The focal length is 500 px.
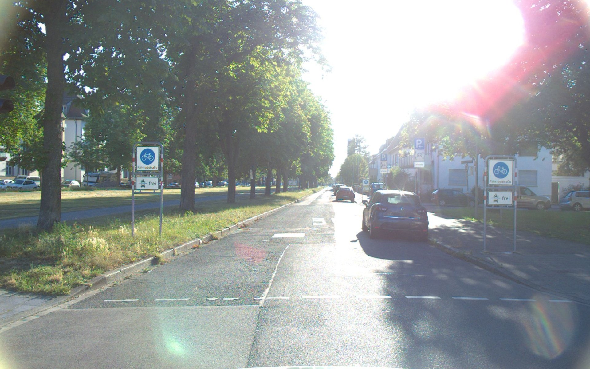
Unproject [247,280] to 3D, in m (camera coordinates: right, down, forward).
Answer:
(-0.92, 1.66, 8.69)

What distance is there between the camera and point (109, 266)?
857 centimetres

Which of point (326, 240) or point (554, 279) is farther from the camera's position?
point (326, 240)

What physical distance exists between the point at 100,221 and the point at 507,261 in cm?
1410

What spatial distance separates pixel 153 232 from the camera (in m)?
14.4

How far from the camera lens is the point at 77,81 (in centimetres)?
1397

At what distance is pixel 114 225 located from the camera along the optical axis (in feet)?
57.8

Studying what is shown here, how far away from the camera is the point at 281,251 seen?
12738 mm

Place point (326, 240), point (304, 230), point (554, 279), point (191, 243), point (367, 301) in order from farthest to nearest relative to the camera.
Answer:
point (304, 230) > point (326, 240) > point (191, 243) > point (554, 279) > point (367, 301)

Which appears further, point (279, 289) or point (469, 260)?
point (469, 260)

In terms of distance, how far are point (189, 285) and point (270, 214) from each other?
20.5m

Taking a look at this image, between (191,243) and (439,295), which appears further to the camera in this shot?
(191,243)

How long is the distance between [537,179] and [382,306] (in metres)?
46.5

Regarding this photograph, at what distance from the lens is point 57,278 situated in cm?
793

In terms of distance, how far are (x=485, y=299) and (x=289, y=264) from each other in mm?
4179

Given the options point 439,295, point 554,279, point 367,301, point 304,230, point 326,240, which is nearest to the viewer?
point 367,301

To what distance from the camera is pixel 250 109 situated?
27950mm

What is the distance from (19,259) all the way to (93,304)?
329 centimetres

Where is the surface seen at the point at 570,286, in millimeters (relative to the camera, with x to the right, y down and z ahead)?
(4594, 1692, 8430)

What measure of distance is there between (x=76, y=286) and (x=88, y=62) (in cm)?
792

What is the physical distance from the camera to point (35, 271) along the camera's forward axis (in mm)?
8442

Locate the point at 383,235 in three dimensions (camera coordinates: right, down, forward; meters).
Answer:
(2.50, 1.54, 14.91)

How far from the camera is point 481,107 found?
19262 millimetres
